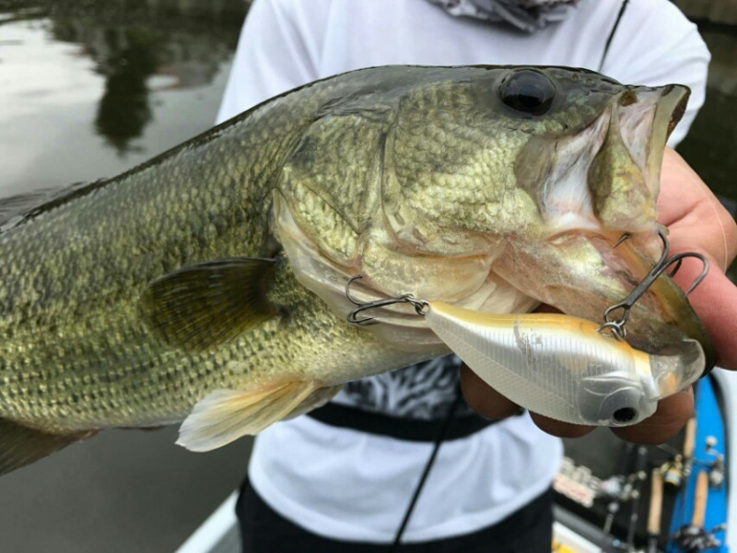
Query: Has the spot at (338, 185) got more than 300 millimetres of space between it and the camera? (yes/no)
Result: No
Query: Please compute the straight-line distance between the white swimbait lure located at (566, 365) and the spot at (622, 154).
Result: 55 millimetres
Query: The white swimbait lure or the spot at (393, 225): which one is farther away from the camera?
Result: The spot at (393, 225)
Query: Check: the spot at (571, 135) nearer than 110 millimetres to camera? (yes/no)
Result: No
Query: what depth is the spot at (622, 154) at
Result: 196 millimetres
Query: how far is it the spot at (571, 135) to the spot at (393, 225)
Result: 54 millimetres
